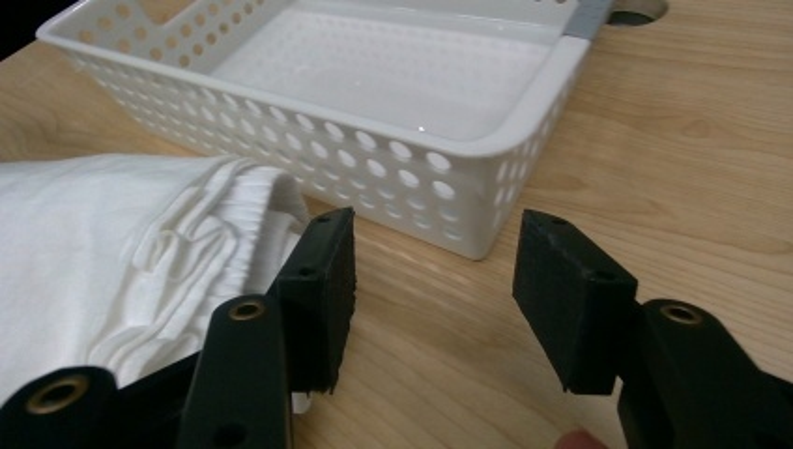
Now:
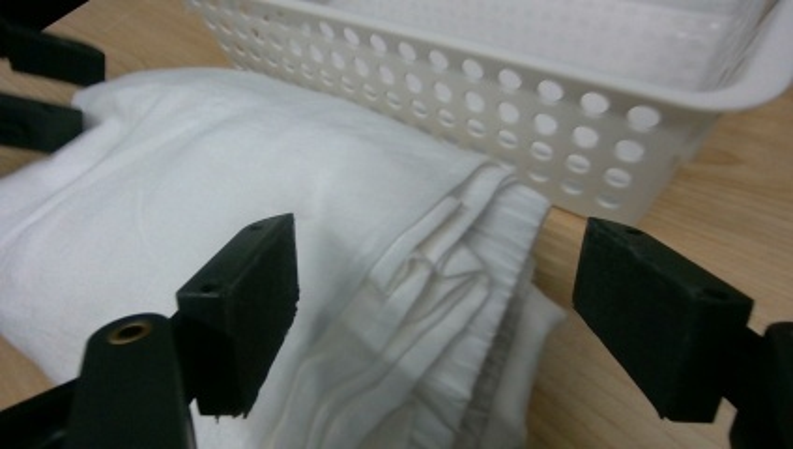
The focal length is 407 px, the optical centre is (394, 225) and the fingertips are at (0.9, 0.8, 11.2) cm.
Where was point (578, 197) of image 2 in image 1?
[430, 230]
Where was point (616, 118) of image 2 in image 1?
[421, 162]
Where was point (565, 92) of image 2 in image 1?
[376, 140]
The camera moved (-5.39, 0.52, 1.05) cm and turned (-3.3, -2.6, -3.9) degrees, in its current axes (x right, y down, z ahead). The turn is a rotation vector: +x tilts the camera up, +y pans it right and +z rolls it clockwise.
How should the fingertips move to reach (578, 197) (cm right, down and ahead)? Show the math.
Match in image 1: (430, 230)
Lens distortion: small
Corrected for the turn = (430, 230) rotated by (3.3, 2.6, 3.9) degrees = (449, 210)
Parallax in x = 449 - 578 = -129 px
Pixels from centre = 449 - 394 = 55 px
Depth = (focal length * move right - pixels from centre * move ahead) / parallax = (407 * (-5.39) - 55 * 1.05) / (-129) = (-2193.73 - 57.75) / (-129) = -2251.48 / (-129) = 17.5 cm
Right of the camera = (x - centre x) * depth / focal length = (578 - 394) * 17.5 / 407 = 7.9 cm
Down from the camera = (y - centre y) * depth / focal length = (197 - 225) * 17.5 / 407 = -1.2 cm
Offset = (right, down, depth) - fingertips = (7.9, -1.2, 17.5) - (0.9, 0.8, 11.2) = (7.0, -2.0, 6.3) cm
Between the fingers? no
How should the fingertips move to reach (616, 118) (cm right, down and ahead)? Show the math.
Match in image 1: (421, 162)
Lens distortion: small
Corrected for the turn = (421, 162) rotated by (3.3, 2.6, 3.9) degrees = (445, 140)
Parallax in x = 445 - 616 = -171 px
Pixels from centre = 445 - 394 = 51 px
Depth = (focal length * move right - pixels from centre * move ahead) / parallax = (407 * (-5.39) - 51 * 1.05) / (-171) = (-2193.73 - 53.55) / (-171) = -2247.28 / (-171) = 13.1 cm
Right of the camera = (x - centre x) * depth / focal length = (616 - 394) * 13.1 / 407 = 7.1 cm
Down from the camera = (y - centre y) * depth / focal length = (118 - 225) * 13.1 / 407 = -3.4 cm
Offset = (right, down, depth) - fingertips = (7.1, -3.4, 13.1) - (0.9, 0.8, 11.2) = (6.2, -4.2, 1.9) cm
Between the fingers? no
